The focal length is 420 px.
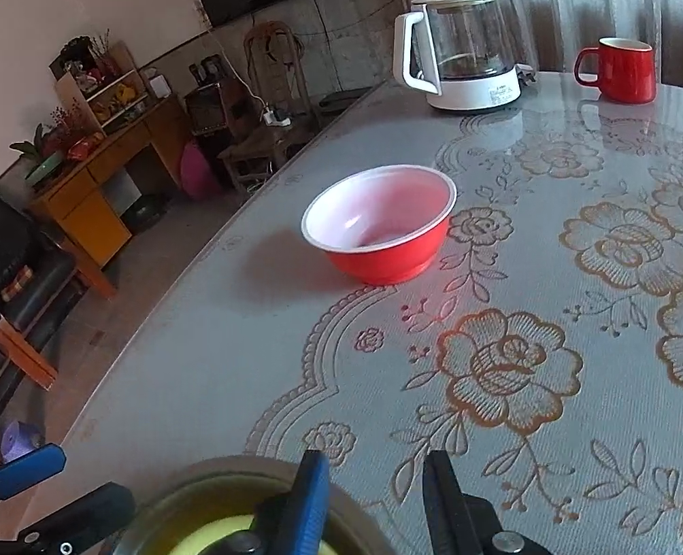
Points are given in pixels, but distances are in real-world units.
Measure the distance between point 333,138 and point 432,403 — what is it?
0.453 metres

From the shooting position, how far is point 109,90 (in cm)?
250.4

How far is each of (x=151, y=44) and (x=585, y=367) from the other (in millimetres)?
3094

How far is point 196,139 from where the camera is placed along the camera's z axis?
2.569 metres

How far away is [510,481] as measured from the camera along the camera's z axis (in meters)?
0.179

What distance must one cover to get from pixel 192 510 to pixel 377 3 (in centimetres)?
203.7

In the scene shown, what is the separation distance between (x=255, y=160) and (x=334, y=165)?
1.792m

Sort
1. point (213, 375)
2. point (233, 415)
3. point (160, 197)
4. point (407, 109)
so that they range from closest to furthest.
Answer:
point (233, 415), point (213, 375), point (407, 109), point (160, 197)

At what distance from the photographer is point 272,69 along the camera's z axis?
2076 mm

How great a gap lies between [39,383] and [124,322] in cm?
67.3

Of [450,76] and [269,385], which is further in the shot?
[450,76]

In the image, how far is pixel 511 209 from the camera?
1.115 ft

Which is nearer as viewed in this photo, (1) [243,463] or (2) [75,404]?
(1) [243,463]

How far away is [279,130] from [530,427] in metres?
2.084

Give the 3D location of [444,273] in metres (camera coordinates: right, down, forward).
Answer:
(0.076, -0.004, 0.306)

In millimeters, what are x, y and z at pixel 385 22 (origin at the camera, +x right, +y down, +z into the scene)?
(173, -1209, 1694)

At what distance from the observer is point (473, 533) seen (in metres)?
0.072

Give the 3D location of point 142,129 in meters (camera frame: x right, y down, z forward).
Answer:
(-1.321, -1.031, 2.454)

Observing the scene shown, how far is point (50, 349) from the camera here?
7.107 feet

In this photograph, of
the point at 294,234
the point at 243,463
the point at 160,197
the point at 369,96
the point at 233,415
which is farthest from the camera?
the point at 160,197

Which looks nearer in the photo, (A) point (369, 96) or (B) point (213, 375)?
(B) point (213, 375)

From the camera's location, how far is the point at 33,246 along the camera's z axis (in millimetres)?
2052

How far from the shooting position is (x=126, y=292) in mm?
2235
